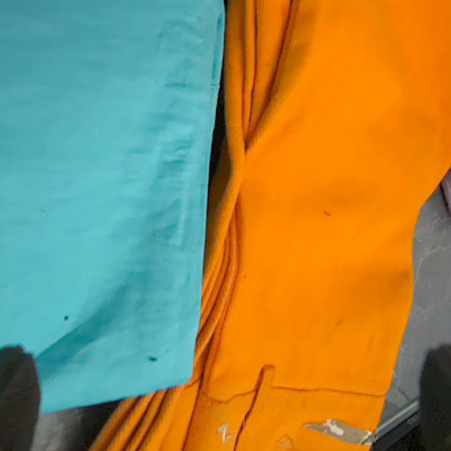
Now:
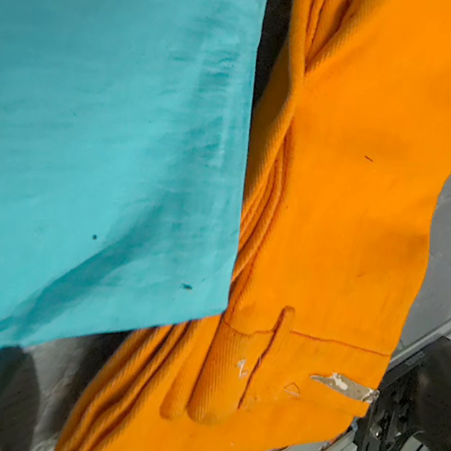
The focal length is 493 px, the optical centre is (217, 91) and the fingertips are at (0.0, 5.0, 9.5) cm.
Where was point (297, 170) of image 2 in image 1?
[252, 240]
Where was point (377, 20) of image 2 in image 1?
[299, 88]
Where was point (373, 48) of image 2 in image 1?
[308, 113]
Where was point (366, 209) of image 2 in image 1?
[335, 258]
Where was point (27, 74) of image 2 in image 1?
out of view
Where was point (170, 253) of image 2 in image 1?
[136, 328]
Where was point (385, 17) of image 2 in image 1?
[308, 85]
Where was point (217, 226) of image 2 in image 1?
[178, 300]
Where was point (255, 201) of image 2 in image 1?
[213, 275]
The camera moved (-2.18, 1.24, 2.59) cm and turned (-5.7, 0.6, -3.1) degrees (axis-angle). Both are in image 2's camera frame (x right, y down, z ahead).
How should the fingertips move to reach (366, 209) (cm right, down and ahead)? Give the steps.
In image 1: (335, 258)
Lens distortion: small
Without the rotation = (335, 258) rotated by (5.7, -0.6, 3.1) degrees = (319, 210)
Disparity in x = 319 - 366 = -47 px
Pixels from centre = 319 - 217 = 102 px
Depth = (focal length * move right - pixels from centre * move ahead) / disparity = (493 * (-2.18) - 102 * 2.59) / (-47) = (-1074.74 - 264.18) / (-47) = -1338.92 / (-47) = 28.5 cm
Right of the camera ~ 8.7 cm
Down from the camera ~ 6.3 cm
From the fingertips = (right, down, depth) - fingertips = (8.7, 6.3, 28.5) - (0.0, 5.0, 9.5) = (8.7, 1.3, 19.0) cm
Between the fingers? no
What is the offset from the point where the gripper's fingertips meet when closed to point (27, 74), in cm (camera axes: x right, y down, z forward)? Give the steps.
In image 1: out of view, so can't triangulate
Estimated depth ~ 14.0 cm
Right of the camera = (x - centre x) * depth / focal length = (27 - 217) * 14.0 / 493 = -5.4 cm
Down from the camera = (y - centre y) * depth / focal length = (74 - 91) * 14.0 / 493 = -0.5 cm
From the fingertips = (right, down, depth) - fingertips = (-5.4, -0.5, 14.0) - (0.0, 5.0, 9.5) = (-5.4, -5.5, 4.5) cm
Between the fingers? no
